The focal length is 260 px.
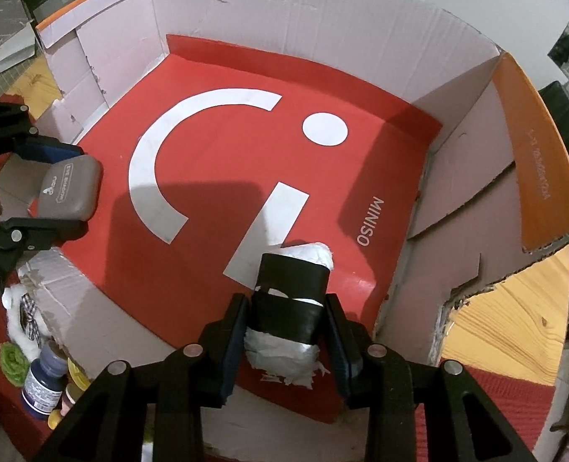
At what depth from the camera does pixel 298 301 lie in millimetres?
99

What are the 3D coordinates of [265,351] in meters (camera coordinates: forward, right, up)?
(0.094, -0.007, -0.048)

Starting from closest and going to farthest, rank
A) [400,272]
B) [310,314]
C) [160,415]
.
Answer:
1. [160,415]
2. [310,314]
3. [400,272]

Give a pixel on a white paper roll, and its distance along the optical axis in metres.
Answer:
(289, 300), 0.099 metres

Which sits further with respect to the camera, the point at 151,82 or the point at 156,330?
the point at 151,82

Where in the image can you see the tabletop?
(506, 316)

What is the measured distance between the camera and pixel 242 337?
0.096 m

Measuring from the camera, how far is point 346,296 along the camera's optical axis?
0.425 ft

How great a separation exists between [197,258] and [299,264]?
0.057m

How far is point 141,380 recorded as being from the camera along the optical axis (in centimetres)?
6.1

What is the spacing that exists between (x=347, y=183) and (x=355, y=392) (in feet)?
0.386

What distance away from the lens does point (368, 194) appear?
15.0 cm

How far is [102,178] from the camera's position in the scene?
5.59 inches

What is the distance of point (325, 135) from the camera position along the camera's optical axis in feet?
0.531

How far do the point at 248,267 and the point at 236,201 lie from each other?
0.038 metres

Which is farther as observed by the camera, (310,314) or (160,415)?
(310,314)

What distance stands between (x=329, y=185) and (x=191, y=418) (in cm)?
13.4

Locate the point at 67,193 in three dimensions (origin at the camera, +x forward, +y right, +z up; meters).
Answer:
(0.118, -0.135, 0.025)

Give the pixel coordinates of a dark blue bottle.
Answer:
(44,381)

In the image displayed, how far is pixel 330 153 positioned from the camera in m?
0.157
